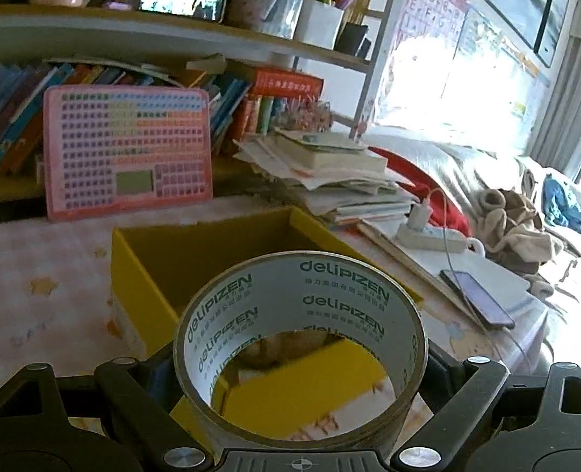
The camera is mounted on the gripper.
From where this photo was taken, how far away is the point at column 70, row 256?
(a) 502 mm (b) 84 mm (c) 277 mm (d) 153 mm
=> a
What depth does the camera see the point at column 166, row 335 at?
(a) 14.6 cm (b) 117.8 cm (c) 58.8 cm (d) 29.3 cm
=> d
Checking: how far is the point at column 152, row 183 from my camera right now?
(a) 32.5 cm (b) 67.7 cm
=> b
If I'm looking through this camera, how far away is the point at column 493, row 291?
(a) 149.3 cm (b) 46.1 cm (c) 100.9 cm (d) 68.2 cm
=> d
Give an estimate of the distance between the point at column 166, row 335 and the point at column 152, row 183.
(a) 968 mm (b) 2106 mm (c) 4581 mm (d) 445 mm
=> d
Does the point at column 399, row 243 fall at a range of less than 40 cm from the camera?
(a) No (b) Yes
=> a
